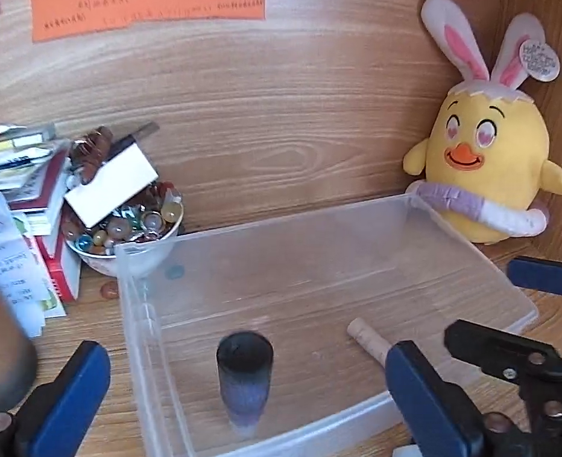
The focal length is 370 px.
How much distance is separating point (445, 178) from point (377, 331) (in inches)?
7.24

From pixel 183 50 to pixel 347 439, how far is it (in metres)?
0.33

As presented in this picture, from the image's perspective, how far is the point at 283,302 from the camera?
30.9 cm

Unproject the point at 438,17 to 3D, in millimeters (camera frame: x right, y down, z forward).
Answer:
(177, -232, 335)

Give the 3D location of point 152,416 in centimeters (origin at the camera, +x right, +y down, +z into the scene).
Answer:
(-5.6, 8.3, 14.2)

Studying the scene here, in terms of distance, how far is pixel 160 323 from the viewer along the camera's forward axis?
0.906 feet

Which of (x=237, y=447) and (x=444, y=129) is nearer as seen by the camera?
(x=237, y=447)

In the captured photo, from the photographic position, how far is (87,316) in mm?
278

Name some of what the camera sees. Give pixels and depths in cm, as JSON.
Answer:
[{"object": "yellow plush chick", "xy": [484, 168], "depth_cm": 33.0}, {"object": "beige stick", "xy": [369, 340], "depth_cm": 27.3}, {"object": "dark purple cylinder", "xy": [246, 386], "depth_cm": 15.4}]

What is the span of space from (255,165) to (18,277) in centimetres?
25.7

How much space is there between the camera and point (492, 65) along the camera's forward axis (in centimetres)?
38.7

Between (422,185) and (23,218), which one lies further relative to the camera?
(422,185)

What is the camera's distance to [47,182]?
234 mm

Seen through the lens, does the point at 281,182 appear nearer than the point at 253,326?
No

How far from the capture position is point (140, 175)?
275 millimetres

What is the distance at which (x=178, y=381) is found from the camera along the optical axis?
23.9 centimetres

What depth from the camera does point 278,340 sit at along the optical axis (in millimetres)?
277

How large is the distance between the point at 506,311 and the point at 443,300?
0.07m
